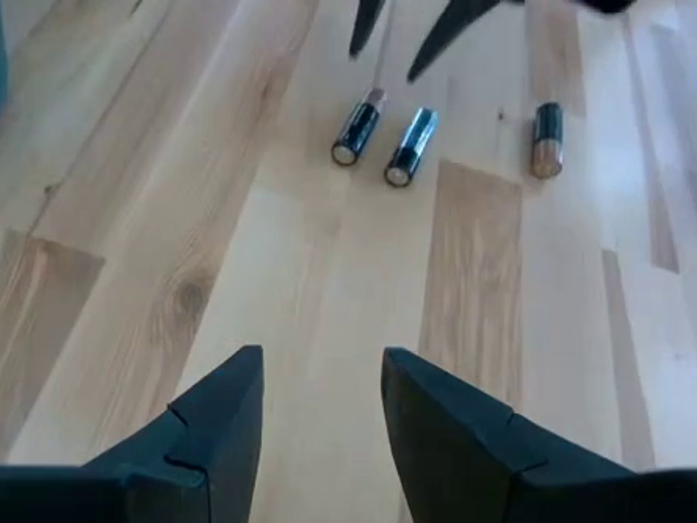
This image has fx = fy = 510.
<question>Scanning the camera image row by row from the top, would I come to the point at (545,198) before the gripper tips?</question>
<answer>yes</answer>
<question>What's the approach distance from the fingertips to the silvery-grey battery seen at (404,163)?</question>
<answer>15.1 cm</answer>
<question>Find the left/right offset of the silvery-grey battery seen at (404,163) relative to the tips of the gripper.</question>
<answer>5.0 cm to the right</answer>
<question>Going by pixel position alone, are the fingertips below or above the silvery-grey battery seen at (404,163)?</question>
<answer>below</answer>
